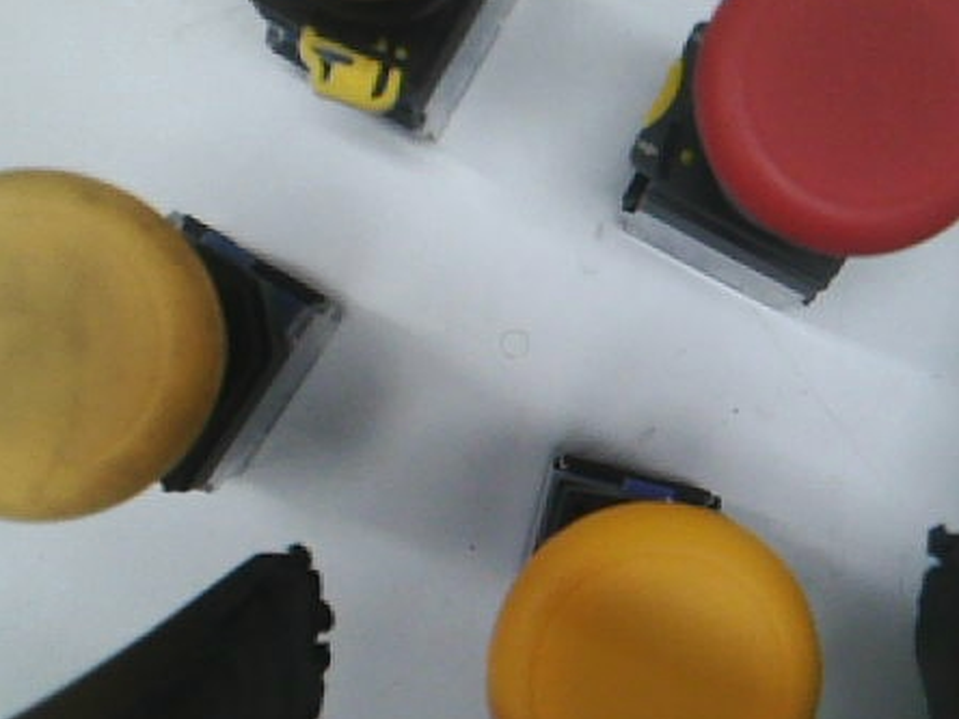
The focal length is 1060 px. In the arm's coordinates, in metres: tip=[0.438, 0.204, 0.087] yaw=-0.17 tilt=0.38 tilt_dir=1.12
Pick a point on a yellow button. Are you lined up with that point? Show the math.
Yellow button: pixel (72, 307)
Spot straight below the gripper: (611, 670)
Error right in the picture: about -0.060 m
Error up in the picture: about 0.037 m
Picture right, in the arm's axes = (cos(yaw), sin(yaw)) = (cos(-0.17), sin(-0.17)) = (0.986, -0.169)
Picture up, in the arm's axes = (-sin(yaw), cos(yaw)) = (0.169, 0.986)
Move = error right * picture right + error up * picture up = -0.060 * (0.986, -0.169) + 0.037 * (0.169, 0.986) = (-0.053, 0.047) m
Target = tip + move = (0.438, 0.204) + (-0.053, 0.047) = (0.385, 0.251) m
Length of the move = sqrt((-0.053)^2 + 0.047^2) = 0.071 m
Lined up (within 0.02 m)? 0.071 >= 0.02, so no
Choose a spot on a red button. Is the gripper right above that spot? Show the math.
Red button: pixel (856, 74)
Spot straight below the gripper: (611, 670)
Error right in the picture: about 0.026 m
Error up in the picture: about 0.069 m
Picture right, in the arm's axes = (cos(yaw), sin(yaw)) = (cos(-0.17), sin(-0.17)) = (0.986, -0.169)
Picture up, in the arm's axes = (-sin(yaw), cos(yaw)) = (0.169, 0.986)
Move = error right * picture right + error up * picture up = 0.026 * (0.986, -0.169) + 0.069 * (0.169, 0.986) = (0.037, 0.064) m
Target = tip + move = (0.438, 0.204) + (0.037, 0.064) = (0.475, 0.268) m
Length of the move = sqrt(0.037^2 + 0.064^2) = 0.074 m
Lined up (within 0.02 m)? 0.074 >= 0.02, so no
